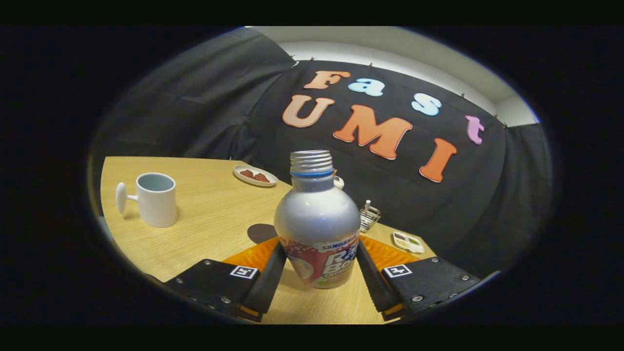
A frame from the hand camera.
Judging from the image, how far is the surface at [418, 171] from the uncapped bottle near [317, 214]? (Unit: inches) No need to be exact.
34in
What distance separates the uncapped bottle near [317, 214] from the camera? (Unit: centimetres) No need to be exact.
9cm
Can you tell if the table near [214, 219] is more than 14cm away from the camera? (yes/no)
yes
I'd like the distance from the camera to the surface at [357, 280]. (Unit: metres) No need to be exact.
0.26m
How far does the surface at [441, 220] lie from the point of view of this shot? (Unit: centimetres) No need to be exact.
71cm
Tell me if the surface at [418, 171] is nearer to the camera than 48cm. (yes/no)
no
